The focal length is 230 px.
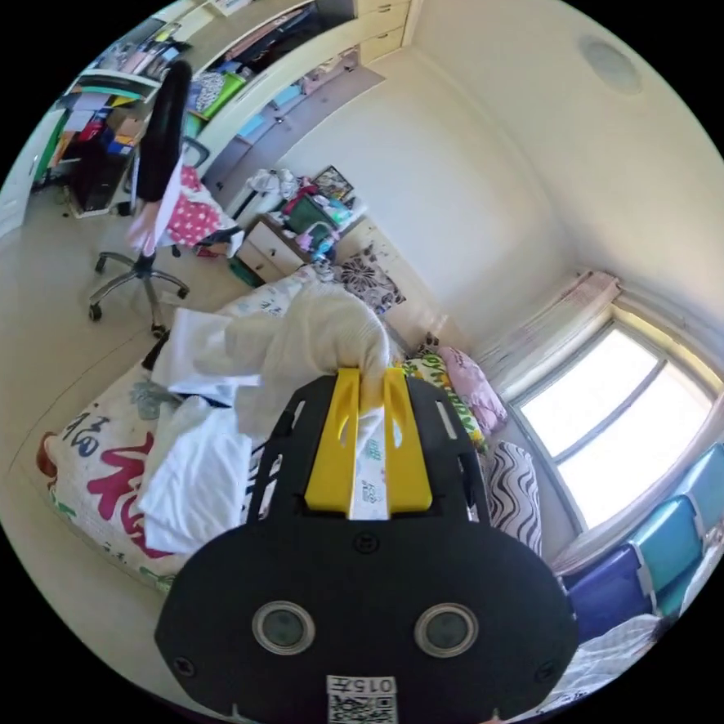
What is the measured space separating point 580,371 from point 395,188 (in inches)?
109.58

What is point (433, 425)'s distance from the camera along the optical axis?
8.4cm

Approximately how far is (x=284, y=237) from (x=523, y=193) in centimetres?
269.8

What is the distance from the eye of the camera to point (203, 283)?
5.003 ft

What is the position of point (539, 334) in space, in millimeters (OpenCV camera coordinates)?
(2012, -317, 2128)

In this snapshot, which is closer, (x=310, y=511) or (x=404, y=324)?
(x=310, y=511)

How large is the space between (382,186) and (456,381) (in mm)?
2131

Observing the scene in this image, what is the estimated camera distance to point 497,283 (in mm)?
2492

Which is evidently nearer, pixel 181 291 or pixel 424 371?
pixel 181 291

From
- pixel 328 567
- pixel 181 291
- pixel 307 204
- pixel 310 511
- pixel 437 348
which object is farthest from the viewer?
pixel 437 348

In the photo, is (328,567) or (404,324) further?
(404,324)

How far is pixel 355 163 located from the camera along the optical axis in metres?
1.862

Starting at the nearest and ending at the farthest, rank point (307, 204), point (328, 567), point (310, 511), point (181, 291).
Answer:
point (328, 567)
point (310, 511)
point (181, 291)
point (307, 204)

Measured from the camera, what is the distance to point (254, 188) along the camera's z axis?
1521 millimetres

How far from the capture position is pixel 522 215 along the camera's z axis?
78.35 inches

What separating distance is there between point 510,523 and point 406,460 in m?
1.539

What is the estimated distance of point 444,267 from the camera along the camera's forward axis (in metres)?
2.444

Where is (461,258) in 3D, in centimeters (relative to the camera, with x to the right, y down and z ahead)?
(114.7, -121.2, 237.7)

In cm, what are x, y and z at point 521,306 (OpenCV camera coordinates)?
(215.3, -76.7, 260.5)

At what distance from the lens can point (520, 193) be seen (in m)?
1.842

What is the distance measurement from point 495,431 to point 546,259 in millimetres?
2334

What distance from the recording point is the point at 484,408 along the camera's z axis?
187.5cm

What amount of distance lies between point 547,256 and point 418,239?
1.798m
